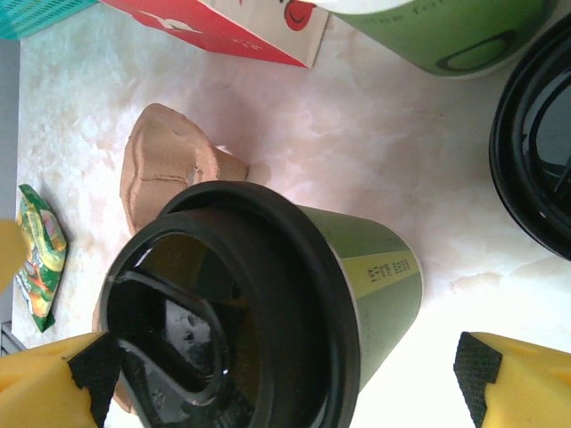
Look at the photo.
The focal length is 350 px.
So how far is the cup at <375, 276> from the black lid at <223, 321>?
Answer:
approx. 0.055 m
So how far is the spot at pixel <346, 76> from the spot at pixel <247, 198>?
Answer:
approx. 0.132 m
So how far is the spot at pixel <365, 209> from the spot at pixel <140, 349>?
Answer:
approx. 0.132 m
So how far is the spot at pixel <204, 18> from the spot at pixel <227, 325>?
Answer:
approx. 0.148 m
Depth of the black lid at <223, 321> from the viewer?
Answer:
approx. 0.085 m
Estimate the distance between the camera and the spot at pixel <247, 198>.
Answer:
approx. 0.100 m
